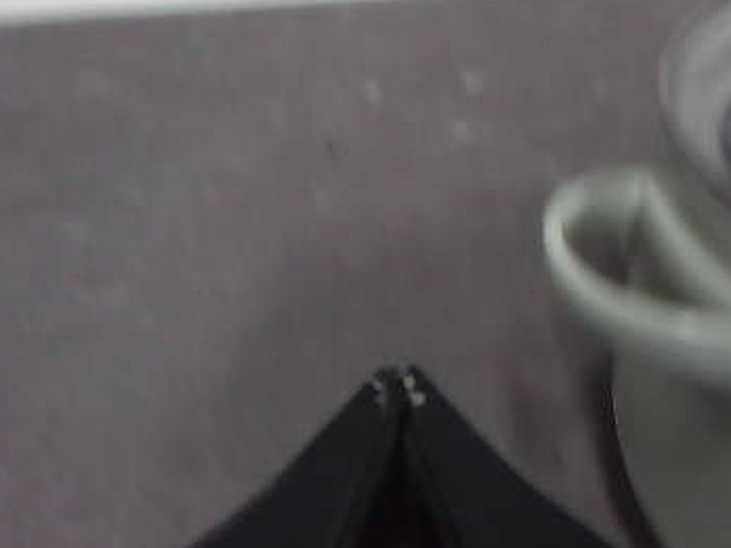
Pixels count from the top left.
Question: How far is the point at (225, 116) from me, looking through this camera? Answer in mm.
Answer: Roughly 594 millimetres.

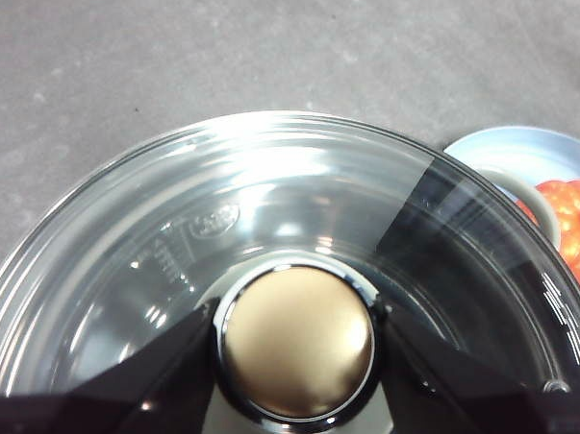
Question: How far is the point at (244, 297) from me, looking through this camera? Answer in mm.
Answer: Roughly 112 millimetres.

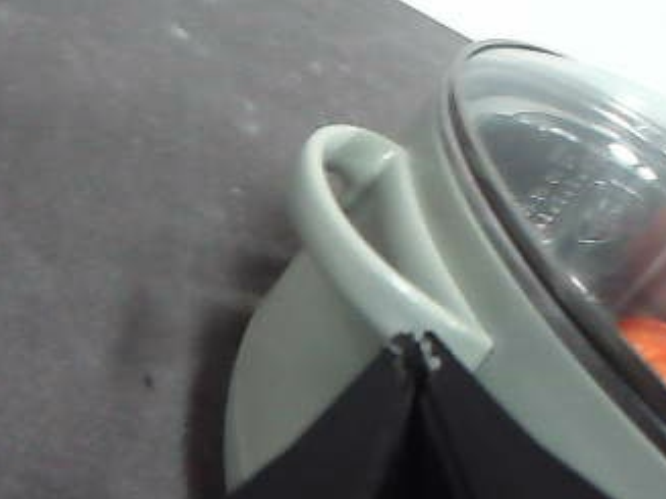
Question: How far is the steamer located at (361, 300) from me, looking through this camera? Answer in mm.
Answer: Roughly 196 millimetres.

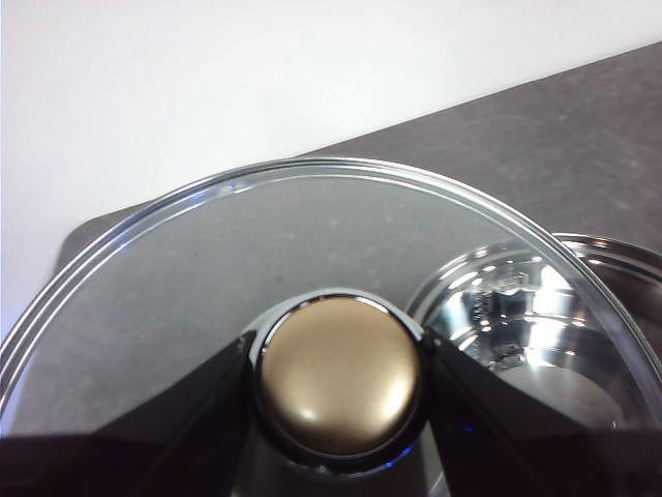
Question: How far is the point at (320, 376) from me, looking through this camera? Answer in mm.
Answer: Roughly 106 millimetres.

